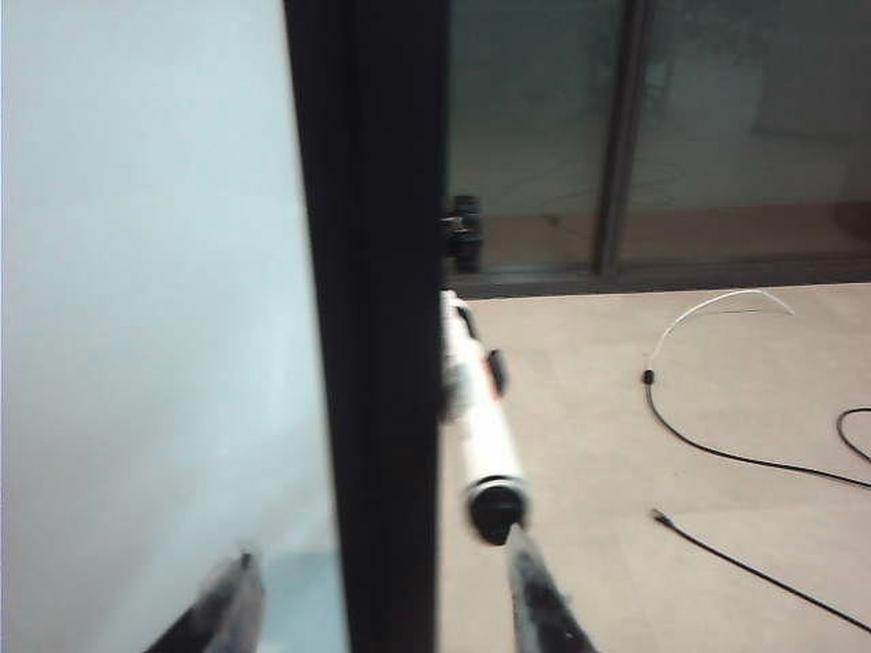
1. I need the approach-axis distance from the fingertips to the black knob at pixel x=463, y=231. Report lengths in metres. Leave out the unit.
0.094
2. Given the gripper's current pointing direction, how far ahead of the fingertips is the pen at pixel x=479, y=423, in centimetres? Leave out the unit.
7.1
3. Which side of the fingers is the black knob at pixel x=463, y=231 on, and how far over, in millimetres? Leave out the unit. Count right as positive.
12
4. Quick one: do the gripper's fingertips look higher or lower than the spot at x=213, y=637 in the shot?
higher
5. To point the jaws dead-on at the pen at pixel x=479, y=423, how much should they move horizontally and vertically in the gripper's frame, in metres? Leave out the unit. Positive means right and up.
[0.018, -0.032]
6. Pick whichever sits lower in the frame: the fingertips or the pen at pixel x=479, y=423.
the fingertips
